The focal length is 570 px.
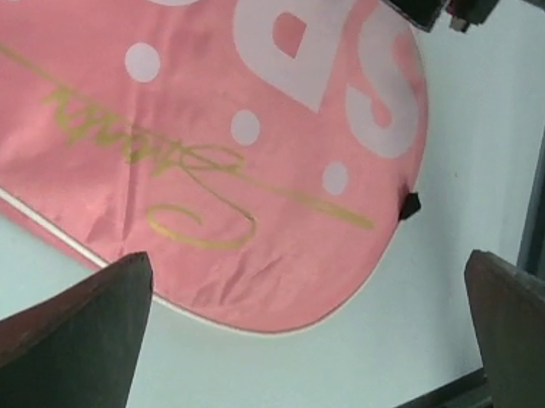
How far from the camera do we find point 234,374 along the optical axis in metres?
0.345

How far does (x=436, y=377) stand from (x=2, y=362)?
493 mm

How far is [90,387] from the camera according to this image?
11.2 centimetres

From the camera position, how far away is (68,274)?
0.264 metres

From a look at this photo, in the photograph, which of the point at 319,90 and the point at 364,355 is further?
the point at 364,355

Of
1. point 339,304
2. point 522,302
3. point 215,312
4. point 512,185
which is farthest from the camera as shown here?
point 512,185

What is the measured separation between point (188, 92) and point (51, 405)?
20.5 centimetres

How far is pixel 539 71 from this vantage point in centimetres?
54.6

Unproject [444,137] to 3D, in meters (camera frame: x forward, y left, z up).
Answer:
(0.452, -0.142, 0.054)

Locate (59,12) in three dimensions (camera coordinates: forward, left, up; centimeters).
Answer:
(23.4, 8.7, 7.9)

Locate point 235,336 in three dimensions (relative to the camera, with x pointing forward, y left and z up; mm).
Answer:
(341, 21, -79)

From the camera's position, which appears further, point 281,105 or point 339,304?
point 339,304

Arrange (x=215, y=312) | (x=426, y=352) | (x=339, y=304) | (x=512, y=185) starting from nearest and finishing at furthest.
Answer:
(x=215, y=312), (x=339, y=304), (x=426, y=352), (x=512, y=185)

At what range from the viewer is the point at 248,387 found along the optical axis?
0.356m

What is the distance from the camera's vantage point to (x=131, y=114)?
260 millimetres

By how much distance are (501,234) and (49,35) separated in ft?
1.519

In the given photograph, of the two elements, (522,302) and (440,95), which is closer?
(522,302)

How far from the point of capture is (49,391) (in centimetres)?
9.5

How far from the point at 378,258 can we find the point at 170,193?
19.3 centimetres

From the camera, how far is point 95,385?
0.114 m

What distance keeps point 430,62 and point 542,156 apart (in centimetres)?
24.5

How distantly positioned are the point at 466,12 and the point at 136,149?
19.3 centimetres

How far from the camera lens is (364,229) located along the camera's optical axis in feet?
1.319
